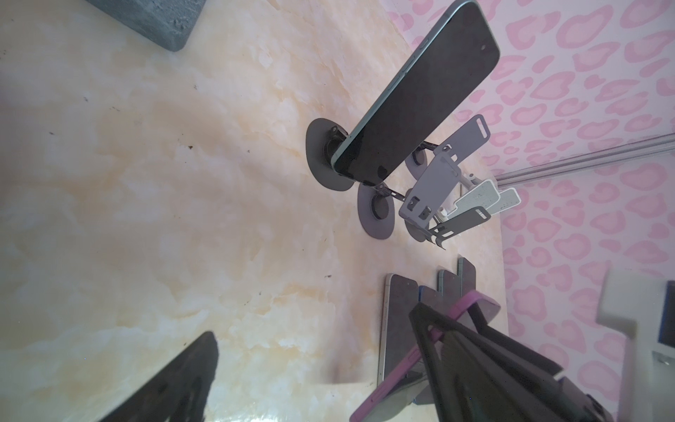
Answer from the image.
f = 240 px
Shifting the grey block at (162,19) which way, right or left in the camera view, would widen the horizontal gap between it and the phone at (455,56)? left
To grab the grey block at (162,19) from the side while staying clear of the phone at (455,56), approach from its left or right side, camera's view? left
